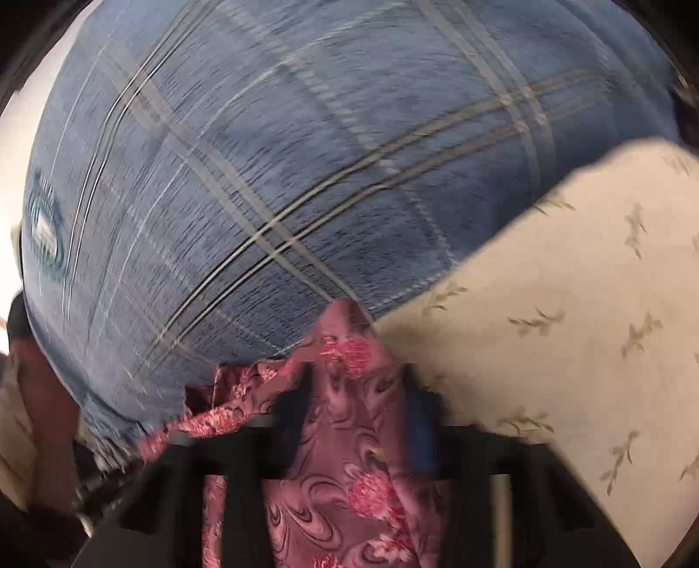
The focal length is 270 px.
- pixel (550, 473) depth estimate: 1.8 in
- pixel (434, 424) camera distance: 3.1 in
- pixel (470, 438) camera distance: 2.7 in
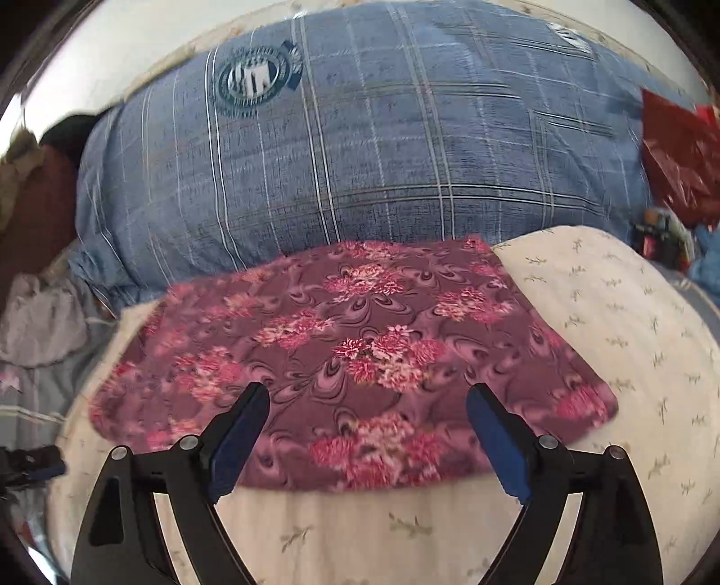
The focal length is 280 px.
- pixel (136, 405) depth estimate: 7.3 in
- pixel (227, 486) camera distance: 2.4 in
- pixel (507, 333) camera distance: 7.4 in
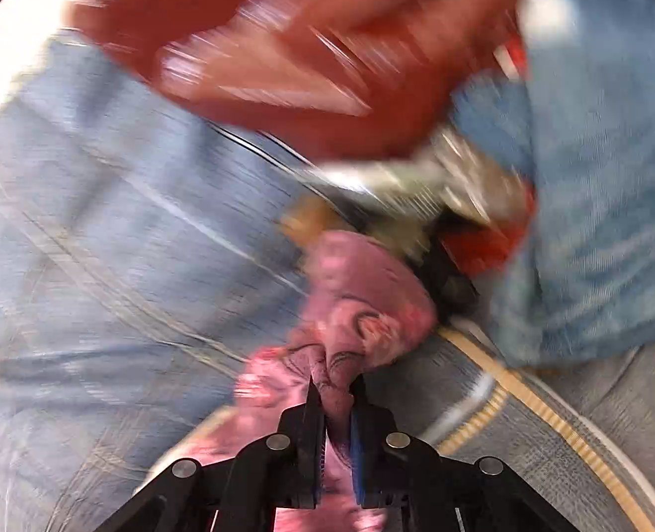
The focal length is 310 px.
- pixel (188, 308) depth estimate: 7.2 in
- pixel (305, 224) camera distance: 5.8 in
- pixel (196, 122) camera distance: 7.5 in
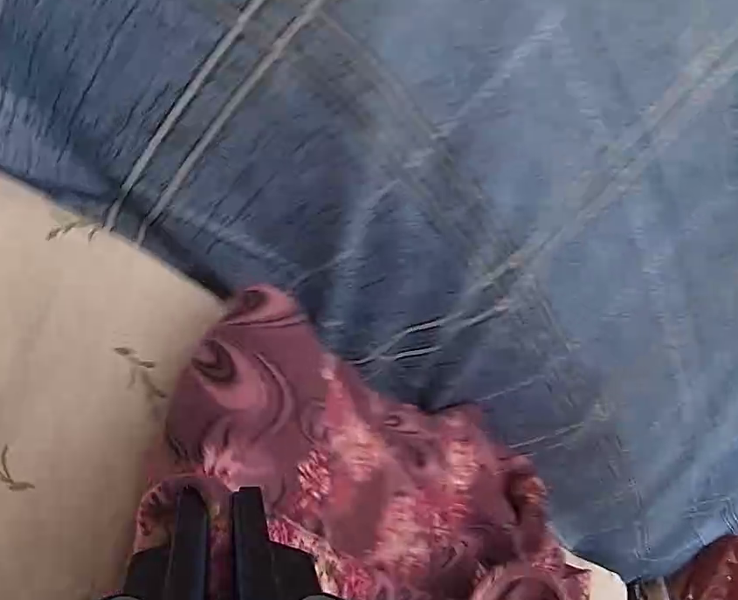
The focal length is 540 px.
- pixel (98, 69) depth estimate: 5.4 in
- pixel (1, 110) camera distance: 5.0 in
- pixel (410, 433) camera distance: 9.2 in
